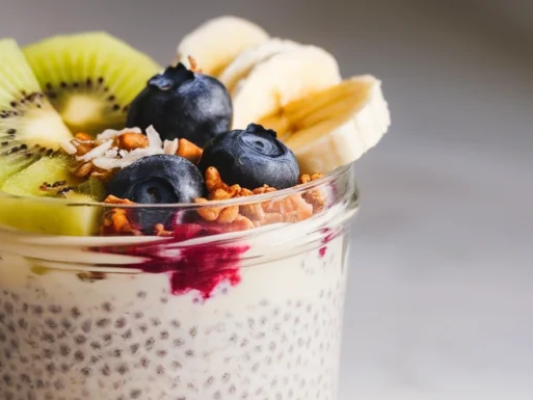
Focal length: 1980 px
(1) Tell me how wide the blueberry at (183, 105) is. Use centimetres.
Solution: 1.9 cm
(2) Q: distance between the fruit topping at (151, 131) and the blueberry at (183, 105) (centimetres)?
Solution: 0.8 cm
